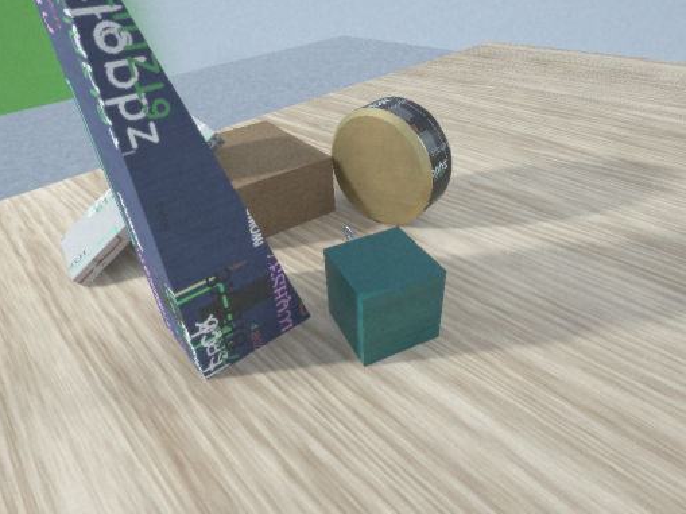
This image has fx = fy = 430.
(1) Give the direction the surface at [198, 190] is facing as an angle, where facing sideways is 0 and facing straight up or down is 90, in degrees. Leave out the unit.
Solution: 0
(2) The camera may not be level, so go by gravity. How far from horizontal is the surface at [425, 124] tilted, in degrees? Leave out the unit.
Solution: 40
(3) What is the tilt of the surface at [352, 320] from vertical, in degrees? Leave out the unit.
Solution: 0
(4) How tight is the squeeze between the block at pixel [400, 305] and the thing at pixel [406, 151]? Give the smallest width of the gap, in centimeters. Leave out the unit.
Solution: 5.3
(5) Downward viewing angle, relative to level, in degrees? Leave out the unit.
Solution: 36
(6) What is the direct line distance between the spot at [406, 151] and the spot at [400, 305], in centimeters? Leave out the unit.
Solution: 11.3
